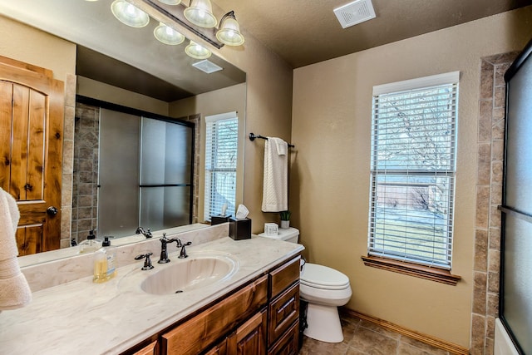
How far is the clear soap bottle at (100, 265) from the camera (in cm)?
102.5
